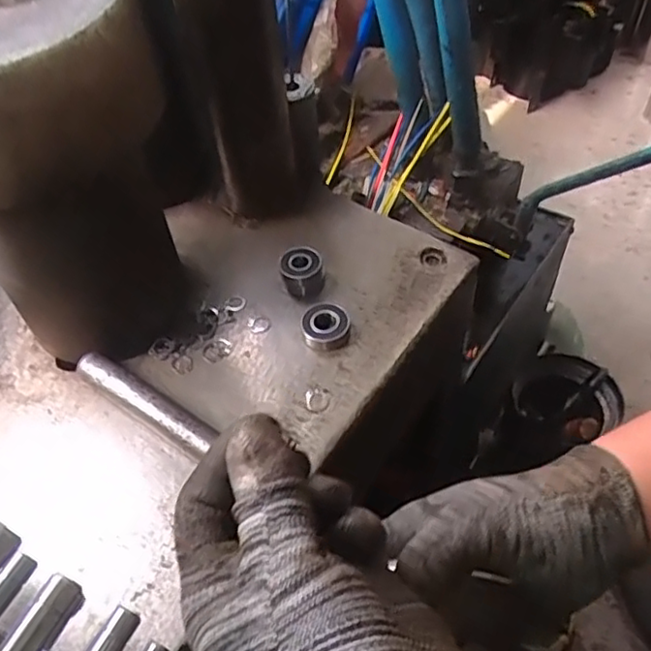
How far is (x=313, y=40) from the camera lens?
0.708 meters

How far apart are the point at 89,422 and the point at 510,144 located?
1128 millimetres

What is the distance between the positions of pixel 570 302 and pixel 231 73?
0.740 metres

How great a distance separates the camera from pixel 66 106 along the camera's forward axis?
0.946 ft

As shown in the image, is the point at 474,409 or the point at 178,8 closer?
the point at 178,8

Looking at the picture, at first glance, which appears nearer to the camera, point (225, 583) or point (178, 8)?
point (225, 583)

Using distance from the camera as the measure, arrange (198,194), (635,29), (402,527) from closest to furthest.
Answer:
(402,527), (198,194), (635,29)

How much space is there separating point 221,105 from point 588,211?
836 millimetres

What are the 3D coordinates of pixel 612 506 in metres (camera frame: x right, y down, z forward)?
(0.135, 0.085, 0.303)

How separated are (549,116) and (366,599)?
1.279m

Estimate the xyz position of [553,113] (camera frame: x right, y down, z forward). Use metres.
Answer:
(0.460, -0.427, 1.300)

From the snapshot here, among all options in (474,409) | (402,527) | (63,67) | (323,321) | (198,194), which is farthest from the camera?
(474,409)

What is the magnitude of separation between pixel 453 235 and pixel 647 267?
1.894 feet

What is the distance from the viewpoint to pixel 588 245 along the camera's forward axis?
3.558 feet

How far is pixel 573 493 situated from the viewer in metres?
0.302

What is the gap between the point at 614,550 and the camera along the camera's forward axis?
0.303 metres

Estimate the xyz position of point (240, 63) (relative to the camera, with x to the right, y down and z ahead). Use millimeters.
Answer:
(-57, -178, 437)

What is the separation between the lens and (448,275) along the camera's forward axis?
46.9cm

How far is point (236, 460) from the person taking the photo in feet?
0.786

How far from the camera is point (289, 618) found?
0.651 ft

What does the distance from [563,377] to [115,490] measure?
555mm

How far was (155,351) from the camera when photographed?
17.32 inches

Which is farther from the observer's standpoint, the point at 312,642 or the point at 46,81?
the point at 46,81
